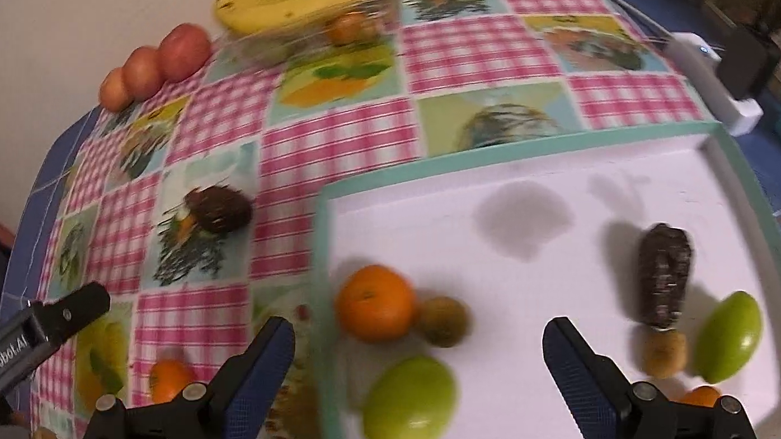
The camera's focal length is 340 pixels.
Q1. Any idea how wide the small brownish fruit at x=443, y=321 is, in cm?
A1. ~2.6 centimetres

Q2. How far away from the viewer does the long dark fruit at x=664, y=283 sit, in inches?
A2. ~5.4 inches

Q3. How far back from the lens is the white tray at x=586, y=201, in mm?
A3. ~189 millimetres

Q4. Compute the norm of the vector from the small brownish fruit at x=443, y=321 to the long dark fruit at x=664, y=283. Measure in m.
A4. ~0.114 metres

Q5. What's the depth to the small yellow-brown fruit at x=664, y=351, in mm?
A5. ~129 millimetres

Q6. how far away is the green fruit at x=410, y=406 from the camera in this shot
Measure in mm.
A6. ~124 millimetres

